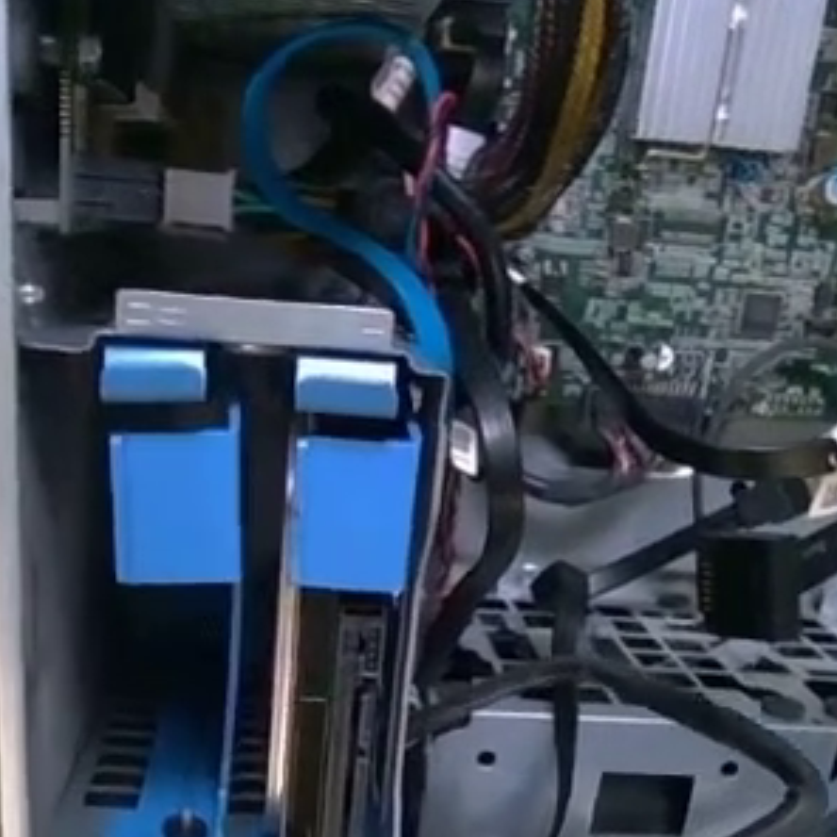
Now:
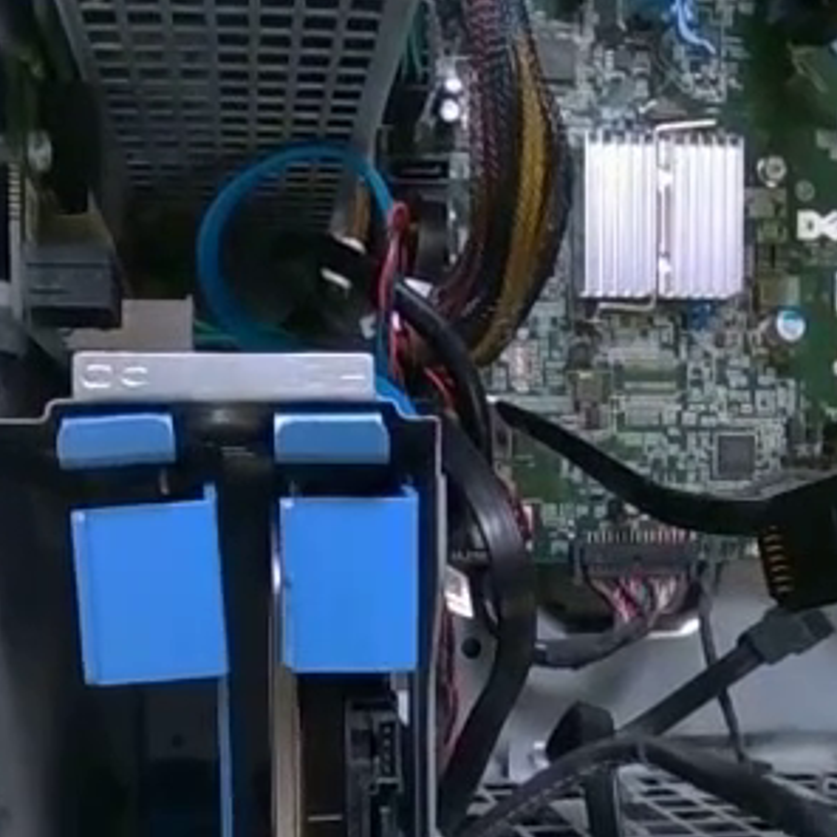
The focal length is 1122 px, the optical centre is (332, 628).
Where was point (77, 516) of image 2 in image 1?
[115, 439]
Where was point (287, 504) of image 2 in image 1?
[303, 443]
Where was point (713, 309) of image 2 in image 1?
[766, 162]
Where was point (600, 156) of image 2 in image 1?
out of view
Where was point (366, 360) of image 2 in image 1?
[386, 314]
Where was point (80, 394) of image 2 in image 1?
[122, 327]
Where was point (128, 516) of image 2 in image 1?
[161, 442]
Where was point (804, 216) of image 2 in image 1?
out of view
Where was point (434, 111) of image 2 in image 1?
out of view
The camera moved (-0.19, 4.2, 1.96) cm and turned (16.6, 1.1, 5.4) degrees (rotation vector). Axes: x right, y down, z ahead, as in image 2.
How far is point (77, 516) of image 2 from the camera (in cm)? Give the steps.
Match in image 1: (115, 439)
Lens distortion: small
Corrected for the turn = (115, 439) rotated by (-16.6, -1.1, -5.4) degrees = (92, 788)
Disparity in y = 788 - 516 = 272 px
Pixels from centre = 788 - 628 = 160 px
Depth = (focal length · move down - pixels from centre · move ahead) / disparity = (1122 · 4.2 - 160 · 1.96) / 272 = (4712.4 - 313.6) / 272 = 4398.8 / 272 = 16.2 cm
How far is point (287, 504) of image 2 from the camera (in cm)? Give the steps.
Match in image 1: (303, 443)
Lens distortion: small
Corrected for the turn = (303, 443) rotated by (-16.6, -1.1, -5.4) degrees = (280, 775)
Disparity in y = 775 - 504 = 271 px
Pixels from centre = 775 - 628 = 147 px
Depth = (focal length · move down - pixels from centre · move ahead) / disparity = (1122 · 4.2 - 147 · 1.96) / 271 = (4712.4 - 288.12) / 271 = 4424.28 / 271 = 16.3 cm
